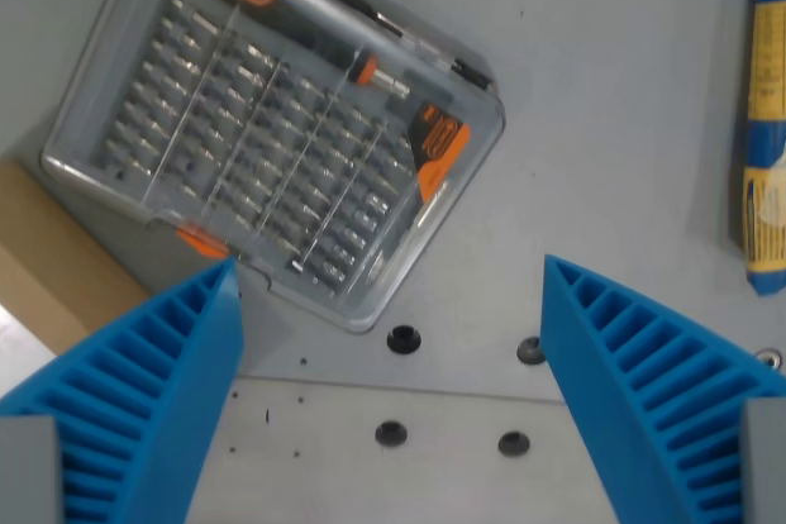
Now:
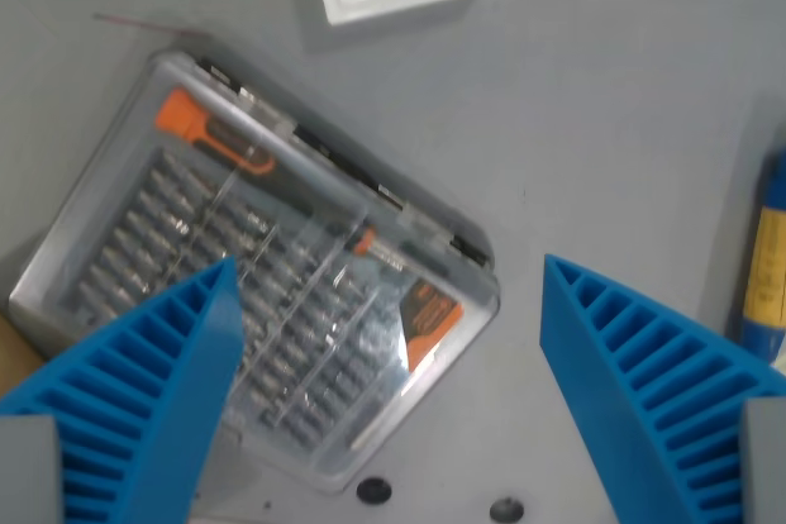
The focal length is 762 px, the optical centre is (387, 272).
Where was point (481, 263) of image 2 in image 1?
[483, 87]
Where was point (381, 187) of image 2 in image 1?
[380, 15]
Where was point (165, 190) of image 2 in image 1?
[175, 35]
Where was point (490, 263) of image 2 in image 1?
[492, 86]
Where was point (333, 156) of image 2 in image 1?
out of view
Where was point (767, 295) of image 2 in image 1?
[768, 90]
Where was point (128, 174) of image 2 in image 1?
[138, 22]
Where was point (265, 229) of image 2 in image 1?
[271, 66]
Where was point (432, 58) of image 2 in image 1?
out of view
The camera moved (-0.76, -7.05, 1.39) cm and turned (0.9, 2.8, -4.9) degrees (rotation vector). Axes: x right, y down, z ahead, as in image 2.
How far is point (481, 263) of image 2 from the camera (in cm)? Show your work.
Match in image 1: (483, 87)
Lens distortion: small
With the camera's turn undone = (483, 87) rotated by (-0.9, -2.8, 4.9) degrees = (460, 108)
Parallax in y = 108 - 263 = -155 px
Pixels from centre = 108 - 272 = -164 px
Depth = (focal length * move down - pixels from centre * move ahead) / parallax = (762 * (-7.05) - (-164) * 1.39) / (-155) = (-5372.1 - (-227.96)) / (-155) = -5144.14 / (-155) = 33.2 cm
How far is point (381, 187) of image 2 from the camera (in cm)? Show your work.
Match in image 1: (380, 15)
Lens distortion: small
With the camera's turn undone = (380, 15) rotated by (-0.9, -2.8, 4.9) degrees = (364, 27)
Parallax in y = 27 - 187 = -160 px
Pixels from centre = 27 - 272 = -245 px
Depth = (focal length * move down - pixels from centre * move ahead) / parallax = (762 * (-7.05) - (-245) * 1.39) / (-160) = (-5372.1 - (-340.55)) / (-160) = -5031.55 / (-160) = 31.4 cm
